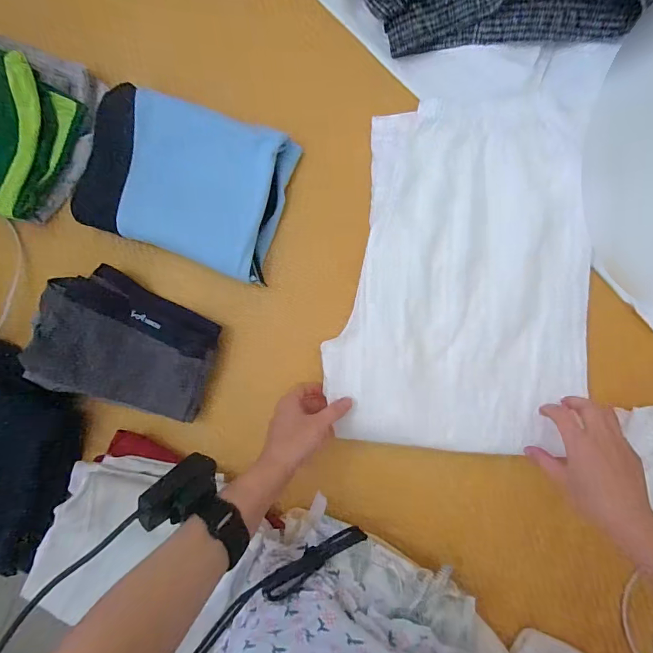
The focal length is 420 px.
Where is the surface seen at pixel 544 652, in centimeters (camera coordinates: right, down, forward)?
(24.6, 36.8, 47.9)

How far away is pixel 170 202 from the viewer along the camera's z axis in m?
0.529

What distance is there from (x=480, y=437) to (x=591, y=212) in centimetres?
27.9

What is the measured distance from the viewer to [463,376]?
1.626 feet

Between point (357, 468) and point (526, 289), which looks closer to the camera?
point (526, 289)

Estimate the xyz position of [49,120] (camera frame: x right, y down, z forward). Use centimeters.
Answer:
(-35.5, -26.4, 54.1)

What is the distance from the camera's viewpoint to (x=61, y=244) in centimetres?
57.3

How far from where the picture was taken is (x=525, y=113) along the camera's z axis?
1.563 feet

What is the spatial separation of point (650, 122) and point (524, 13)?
18.1 centimetres

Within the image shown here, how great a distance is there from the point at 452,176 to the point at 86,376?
0.501 meters

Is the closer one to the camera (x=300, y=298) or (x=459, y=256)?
(x=459, y=256)

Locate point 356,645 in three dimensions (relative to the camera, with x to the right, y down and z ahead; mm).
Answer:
(29, 310, 412)

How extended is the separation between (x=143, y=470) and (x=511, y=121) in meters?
0.596

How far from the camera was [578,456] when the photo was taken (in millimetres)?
396

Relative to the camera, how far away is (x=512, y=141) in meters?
0.477

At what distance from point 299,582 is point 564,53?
0.657 metres

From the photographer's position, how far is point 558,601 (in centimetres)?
49.9

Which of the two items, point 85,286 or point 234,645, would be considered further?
point 85,286

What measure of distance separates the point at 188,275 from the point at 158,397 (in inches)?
6.54

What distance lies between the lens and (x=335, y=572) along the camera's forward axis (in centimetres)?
45.3

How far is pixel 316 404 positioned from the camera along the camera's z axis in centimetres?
50.1
